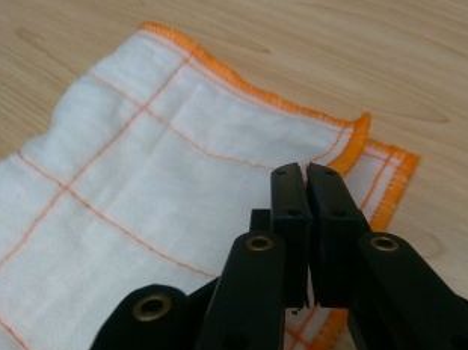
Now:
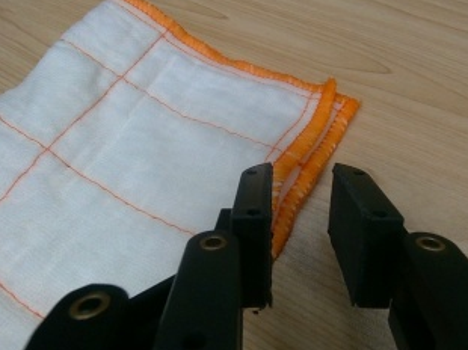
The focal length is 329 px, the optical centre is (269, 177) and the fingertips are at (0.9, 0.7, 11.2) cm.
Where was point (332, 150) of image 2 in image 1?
[392, 211]
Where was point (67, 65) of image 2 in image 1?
[87, 96]
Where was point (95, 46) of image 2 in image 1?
[117, 74]
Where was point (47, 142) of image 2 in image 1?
[65, 180]
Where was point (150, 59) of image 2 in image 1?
[173, 87]
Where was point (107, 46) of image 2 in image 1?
[129, 74]
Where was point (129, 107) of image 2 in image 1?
[152, 142]
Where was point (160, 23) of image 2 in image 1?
[184, 47]
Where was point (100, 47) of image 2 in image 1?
[122, 76]
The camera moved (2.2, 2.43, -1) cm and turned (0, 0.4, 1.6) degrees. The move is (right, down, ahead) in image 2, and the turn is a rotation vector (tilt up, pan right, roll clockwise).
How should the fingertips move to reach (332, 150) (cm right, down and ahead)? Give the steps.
Same point in image 1: (392, 211)
Lens distortion: small
Corrected for the turn = (392, 211) rotated by (0, -0.4, -1.6) degrees = (390, 208)
Shift in x = 390 - 332 = 58 px
Pixels from centre = 390 - 269 = 121 px
Depth = (focal length · move right - pixels from centre · move ahead) / shift = (329 · 2.2 - 121 · (-1)) / 58 = (723.8 - (-121)) / 58 = 844.8 / 58 = 14.6 cm
Right of the camera = (x - centre x) · depth / focal length = (332 - 269) · 14.6 / 329 = 2.8 cm
Down from the camera = (y - centre y) · depth / focal length = (150 - 177) · 14.6 / 329 = -1.2 cm
Offset = (right, down, depth) - fingertips = (2.8, -1.2, 14.6) - (0.9, 0.7, 11.2) = (1.9, -1.9, 3.4) cm
Between the fingers? no
